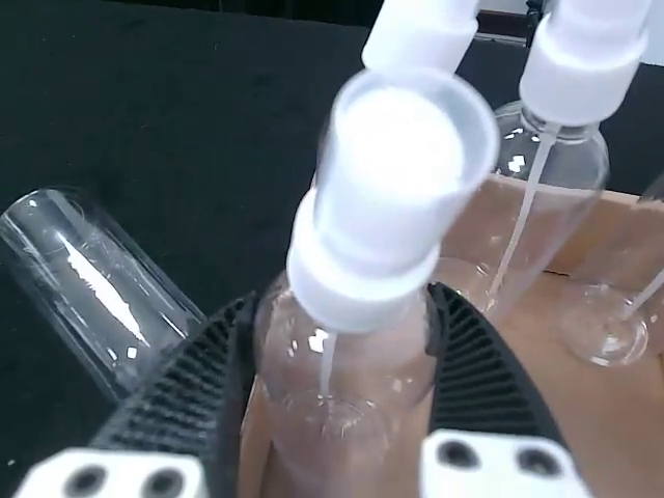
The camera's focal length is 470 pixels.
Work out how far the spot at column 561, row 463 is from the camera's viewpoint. 7.5 cm.
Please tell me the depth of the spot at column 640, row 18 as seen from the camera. 10.4 cm.
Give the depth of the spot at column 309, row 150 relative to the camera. 24.8 cm.
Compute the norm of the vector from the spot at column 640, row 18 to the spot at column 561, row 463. 9.5 cm.
